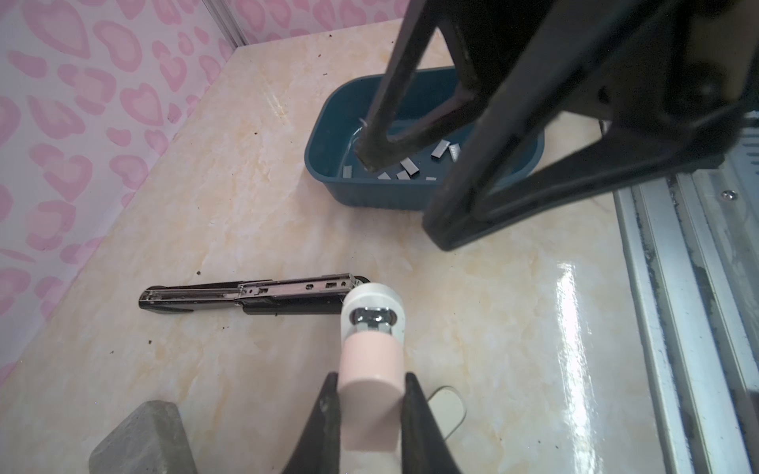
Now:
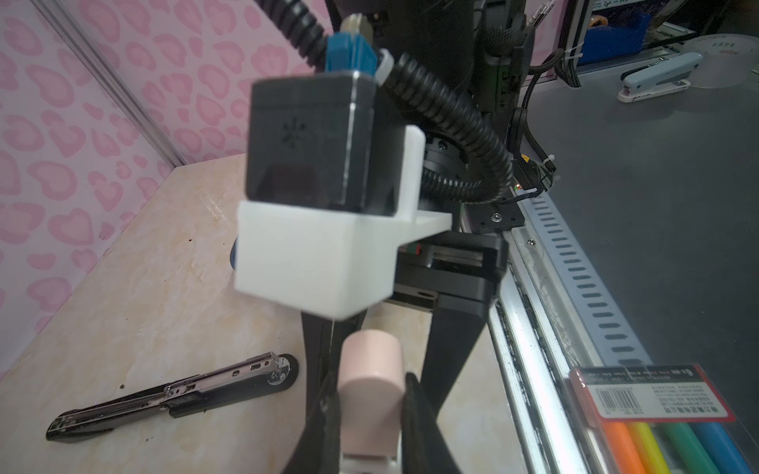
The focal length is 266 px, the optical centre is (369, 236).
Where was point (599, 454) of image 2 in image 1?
out of view
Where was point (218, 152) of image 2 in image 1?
[282, 31]
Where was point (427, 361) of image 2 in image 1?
moved
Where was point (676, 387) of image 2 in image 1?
out of view
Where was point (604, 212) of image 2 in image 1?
out of view
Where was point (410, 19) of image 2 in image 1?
moved
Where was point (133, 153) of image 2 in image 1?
[194, 23]
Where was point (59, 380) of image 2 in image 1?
[145, 254]
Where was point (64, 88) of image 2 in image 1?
out of view
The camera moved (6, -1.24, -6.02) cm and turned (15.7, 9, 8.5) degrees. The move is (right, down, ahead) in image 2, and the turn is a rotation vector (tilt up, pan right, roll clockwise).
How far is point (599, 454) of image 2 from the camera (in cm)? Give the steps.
Same point in image 1: out of view, so can't triangulate
Depth by eye: about 21.4 cm
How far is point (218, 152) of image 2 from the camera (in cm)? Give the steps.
Same point in image 1: (282, 31)
Lens distortion: small, but non-square pixels can throw off triangulation
Depth by eye: about 77.3 cm
